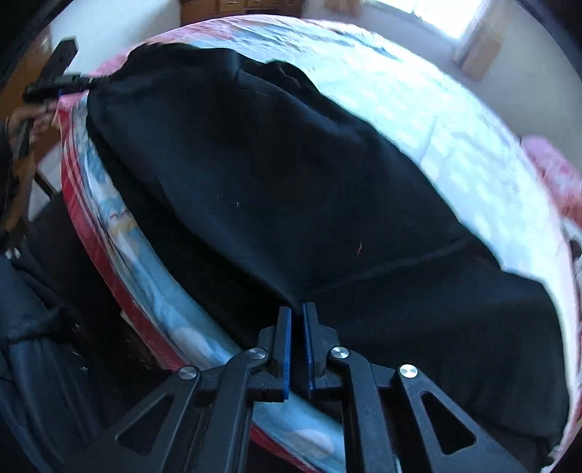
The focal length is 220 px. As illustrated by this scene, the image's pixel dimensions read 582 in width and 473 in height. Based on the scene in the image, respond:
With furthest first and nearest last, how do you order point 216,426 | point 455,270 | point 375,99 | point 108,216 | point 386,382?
point 375,99 → point 455,270 → point 108,216 → point 386,382 → point 216,426

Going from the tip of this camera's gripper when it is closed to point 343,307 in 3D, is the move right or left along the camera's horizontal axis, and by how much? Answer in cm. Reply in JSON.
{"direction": "right", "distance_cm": 2.9}

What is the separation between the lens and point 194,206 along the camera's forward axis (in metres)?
0.13

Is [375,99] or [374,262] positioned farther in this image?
[375,99]

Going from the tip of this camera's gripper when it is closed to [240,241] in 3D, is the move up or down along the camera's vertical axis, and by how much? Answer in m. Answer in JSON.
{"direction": "up", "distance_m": 0.041}

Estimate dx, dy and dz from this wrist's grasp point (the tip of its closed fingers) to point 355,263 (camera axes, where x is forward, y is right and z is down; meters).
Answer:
(0.010, 0.039, -0.028)

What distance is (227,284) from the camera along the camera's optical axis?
0.12m

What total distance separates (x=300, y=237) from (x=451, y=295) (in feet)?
0.41

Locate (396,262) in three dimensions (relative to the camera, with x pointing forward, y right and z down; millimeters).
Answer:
(143, 71, 8)

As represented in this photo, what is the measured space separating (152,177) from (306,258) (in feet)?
0.40

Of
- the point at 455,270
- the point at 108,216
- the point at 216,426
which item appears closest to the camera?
the point at 216,426

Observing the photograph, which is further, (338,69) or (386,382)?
(338,69)

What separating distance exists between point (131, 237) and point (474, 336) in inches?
10.47

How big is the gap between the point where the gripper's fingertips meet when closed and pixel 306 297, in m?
0.01

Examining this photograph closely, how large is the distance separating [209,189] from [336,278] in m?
0.10

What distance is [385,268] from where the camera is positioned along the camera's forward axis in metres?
0.14

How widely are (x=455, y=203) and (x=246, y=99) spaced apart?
0.22 metres

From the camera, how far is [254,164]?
14.7 cm

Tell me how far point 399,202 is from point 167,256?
0.17 meters

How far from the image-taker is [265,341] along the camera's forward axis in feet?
0.28

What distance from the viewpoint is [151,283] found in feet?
0.38

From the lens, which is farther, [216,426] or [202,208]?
[202,208]

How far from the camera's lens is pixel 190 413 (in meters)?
0.05

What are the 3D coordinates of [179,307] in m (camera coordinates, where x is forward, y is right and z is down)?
(0.112, -0.064, 0.032)

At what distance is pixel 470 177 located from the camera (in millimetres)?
220

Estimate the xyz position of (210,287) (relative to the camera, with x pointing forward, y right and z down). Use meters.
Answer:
(0.117, -0.046, 0.020)

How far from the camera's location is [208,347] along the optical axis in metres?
0.10
